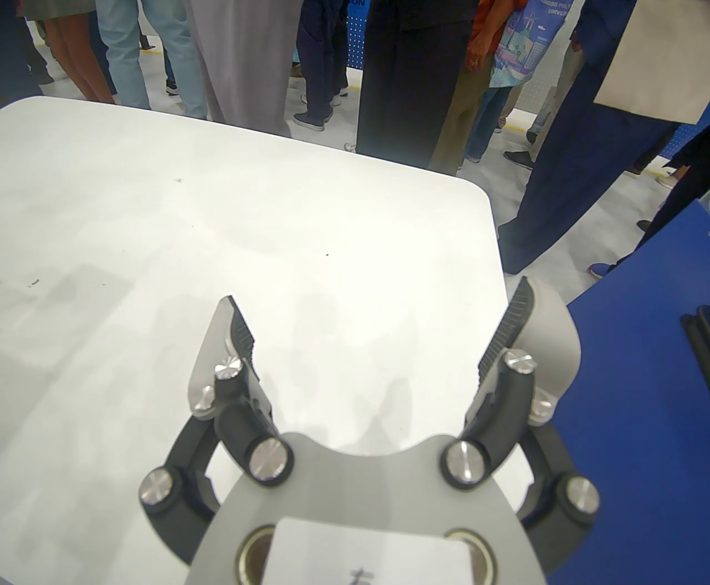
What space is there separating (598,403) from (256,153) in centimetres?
60.2

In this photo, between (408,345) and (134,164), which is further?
(134,164)

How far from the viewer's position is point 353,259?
0.33 meters

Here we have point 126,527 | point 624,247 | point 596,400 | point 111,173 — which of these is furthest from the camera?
point 624,247

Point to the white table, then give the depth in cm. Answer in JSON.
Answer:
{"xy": [166, 221], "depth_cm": 33.8}

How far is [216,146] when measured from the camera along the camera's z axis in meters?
0.45

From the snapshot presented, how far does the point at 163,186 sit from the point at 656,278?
0.65 m

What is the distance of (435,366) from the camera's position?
0.26 metres

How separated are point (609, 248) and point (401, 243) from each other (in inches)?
72.38

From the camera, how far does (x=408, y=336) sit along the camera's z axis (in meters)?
0.28

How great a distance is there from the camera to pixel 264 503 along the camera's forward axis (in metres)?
0.05

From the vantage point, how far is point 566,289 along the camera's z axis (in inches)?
48.45

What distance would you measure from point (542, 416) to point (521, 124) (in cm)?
304.7

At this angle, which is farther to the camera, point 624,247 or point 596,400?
point 624,247

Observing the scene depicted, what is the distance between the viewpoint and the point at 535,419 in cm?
7.3

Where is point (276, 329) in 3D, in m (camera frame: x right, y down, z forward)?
(-0.073, 0.035, 0.271)

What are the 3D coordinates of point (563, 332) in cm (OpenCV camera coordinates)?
(6.2, 1.2, 7.5)

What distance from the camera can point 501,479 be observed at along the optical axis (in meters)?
0.21
